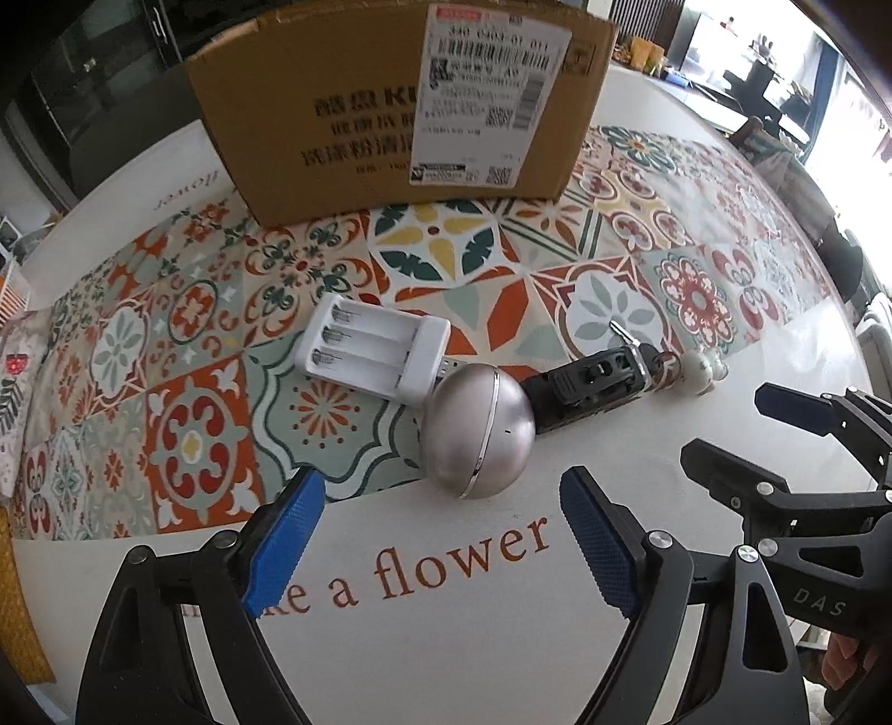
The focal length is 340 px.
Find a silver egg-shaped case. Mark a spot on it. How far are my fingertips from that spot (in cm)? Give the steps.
Where the fingertips would meet: at (441, 468), depth ≈ 13.1 cm
Silver egg-shaped case: at (478, 430), depth ≈ 14.6 cm
Forward = object depth - fingertip depth = 14.6 - 13.1 = 1.5 cm
Right of the fingertips ≈ 1.6 cm
Down from the fingertips ≈ -1.3 cm
Total distance = sqrt(forward^2 + right^2 + down^2) = sqrt(1.5^2 + 1.6^2 + (-1.3)^2) = 2.5 cm
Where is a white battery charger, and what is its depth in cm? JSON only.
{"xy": [375, 349], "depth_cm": 18.2}
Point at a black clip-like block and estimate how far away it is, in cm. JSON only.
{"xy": [594, 383], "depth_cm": 13.5}
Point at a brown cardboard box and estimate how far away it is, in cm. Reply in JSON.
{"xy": [402, 112], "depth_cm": 15.0}
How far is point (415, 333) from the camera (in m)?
0.18
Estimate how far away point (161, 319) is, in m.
0.20
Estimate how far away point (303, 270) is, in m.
0.21
